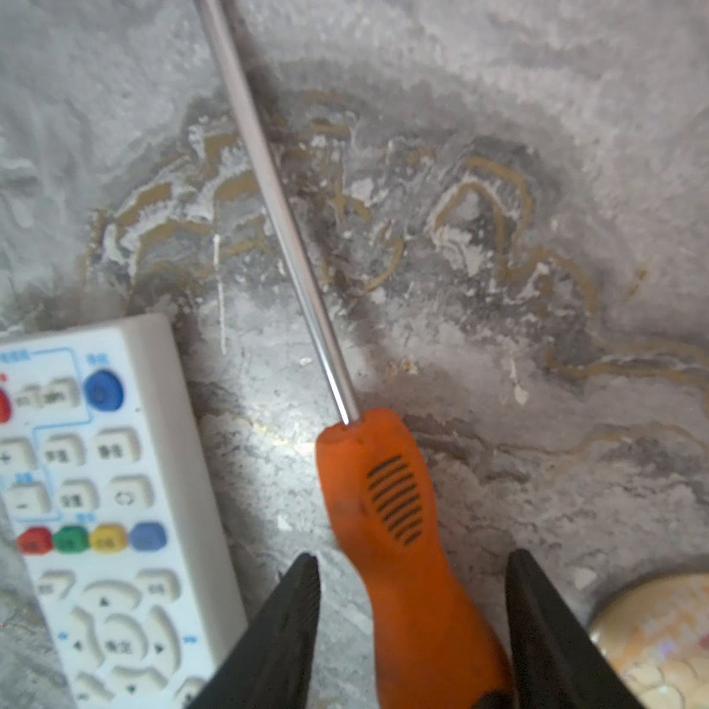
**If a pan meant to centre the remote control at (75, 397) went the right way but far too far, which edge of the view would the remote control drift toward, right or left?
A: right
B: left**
A

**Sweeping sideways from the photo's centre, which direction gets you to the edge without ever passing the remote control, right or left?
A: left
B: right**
B

